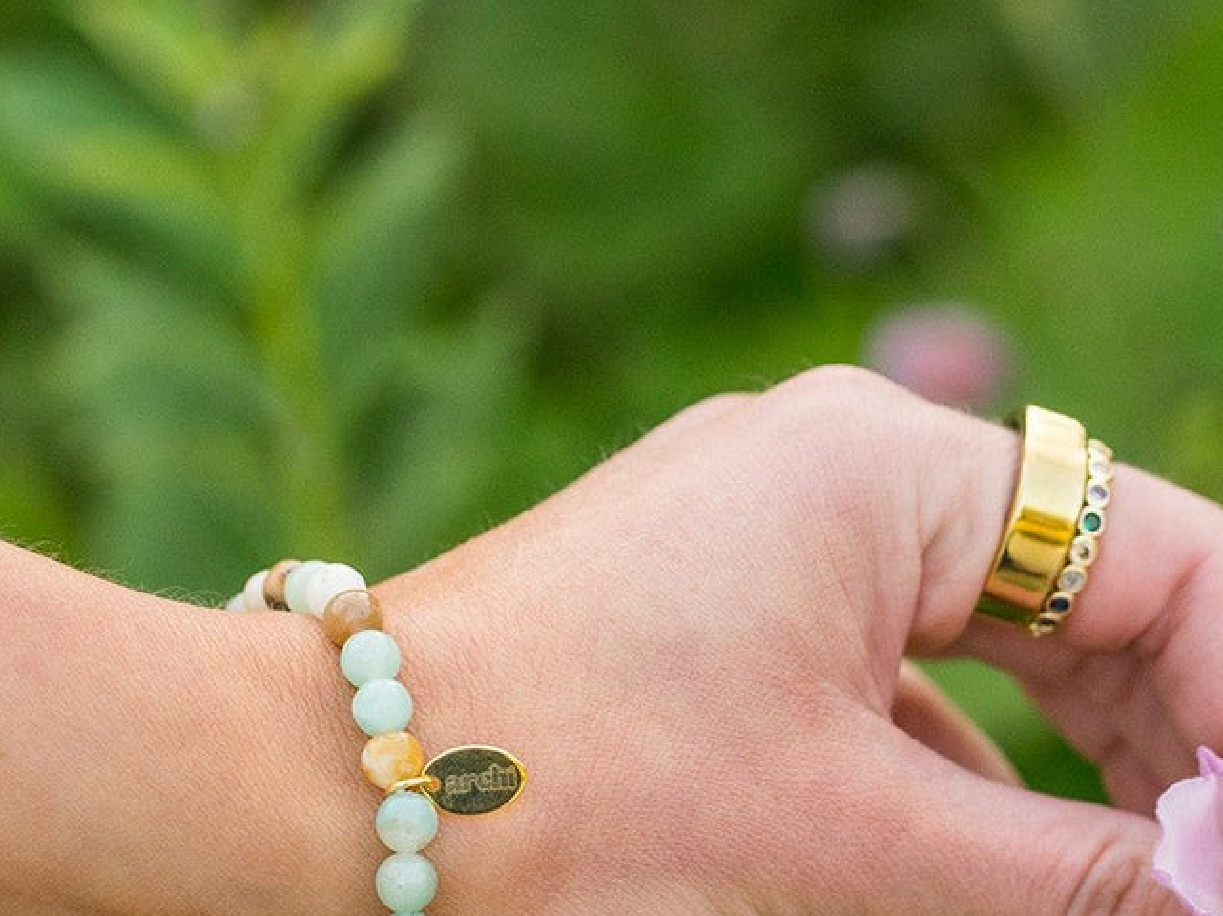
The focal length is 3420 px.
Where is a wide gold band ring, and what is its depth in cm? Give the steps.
Location: (1050, 523)
Opposite edges: (1025, 626), (1073, 418)
Size in the image = sqrt((1073 - 1025)^2 + (626 - 418)^2) = 213 px
Physical size: about 2.5 cm
Depth = focal length * physical size / size in the image = 3420 * 2.5 / 213 = 40.1 cm
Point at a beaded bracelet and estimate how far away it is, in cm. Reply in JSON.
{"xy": [399, 844], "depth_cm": 38.7}
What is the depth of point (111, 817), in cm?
38.4
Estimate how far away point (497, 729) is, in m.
0.394
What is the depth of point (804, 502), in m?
0.391
